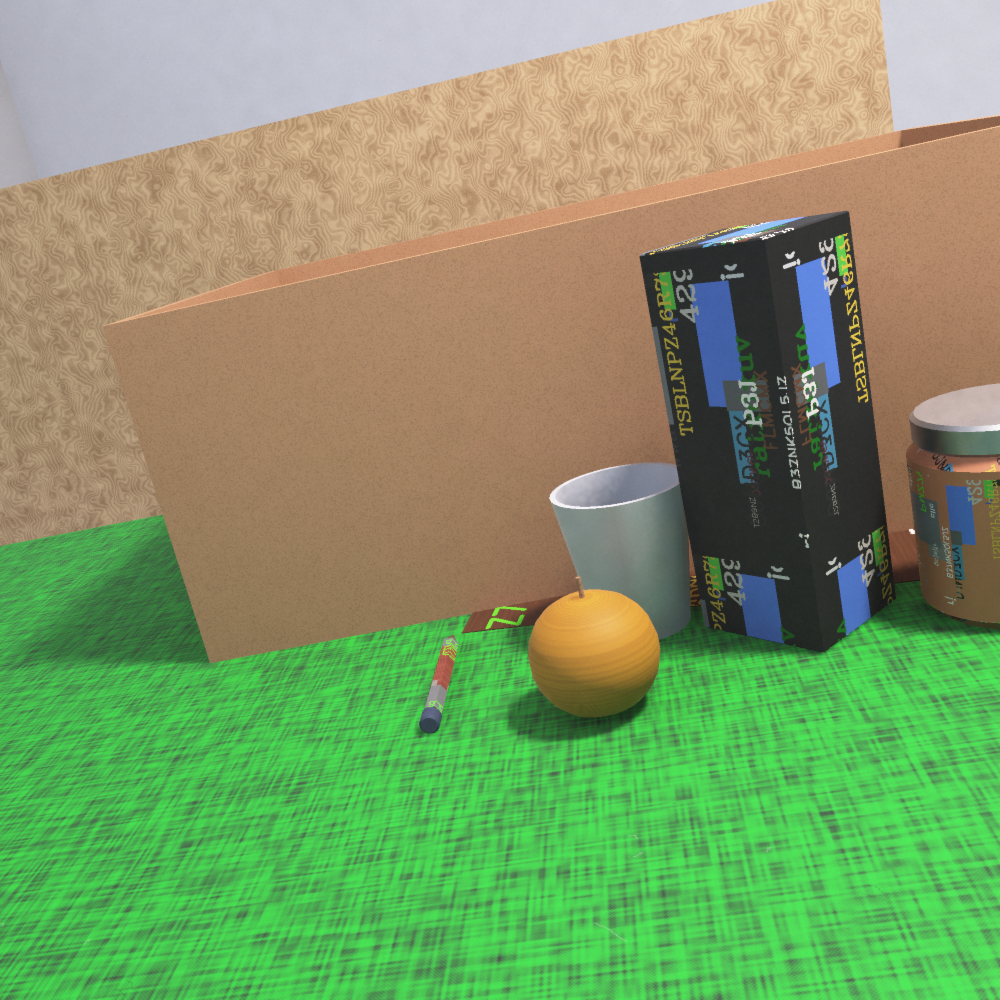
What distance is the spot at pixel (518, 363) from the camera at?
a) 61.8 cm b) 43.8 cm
a) 61.8 cm

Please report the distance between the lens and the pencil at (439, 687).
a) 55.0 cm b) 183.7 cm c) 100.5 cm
a) 55.0 cm

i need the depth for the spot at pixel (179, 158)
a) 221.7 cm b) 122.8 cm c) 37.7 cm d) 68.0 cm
b) 122.8 cm

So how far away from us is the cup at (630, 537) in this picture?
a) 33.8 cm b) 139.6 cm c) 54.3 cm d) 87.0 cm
c) 54.3 cm

